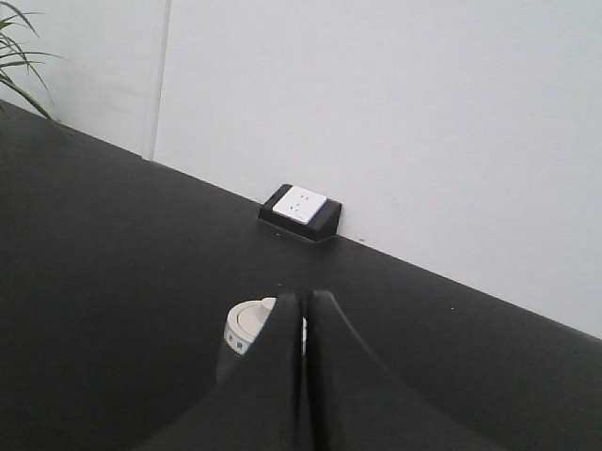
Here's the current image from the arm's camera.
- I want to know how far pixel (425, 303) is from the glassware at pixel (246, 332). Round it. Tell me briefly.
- 16 in or so.
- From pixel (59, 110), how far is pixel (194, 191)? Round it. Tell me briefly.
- Around 26 in.
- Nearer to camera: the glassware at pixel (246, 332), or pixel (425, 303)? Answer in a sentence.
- The glassware at pixel (246, 332) is nearer the lens.
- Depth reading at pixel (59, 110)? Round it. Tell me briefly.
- Roughly 56 in.
